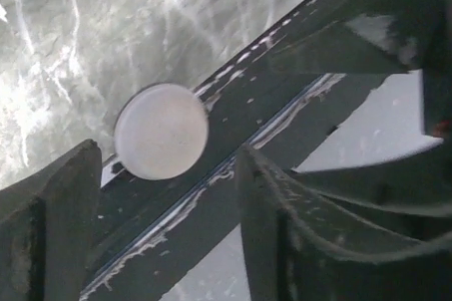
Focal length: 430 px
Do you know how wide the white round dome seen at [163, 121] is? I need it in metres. 0.062 metres.
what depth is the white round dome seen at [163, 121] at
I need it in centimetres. 26.8 centimetres.
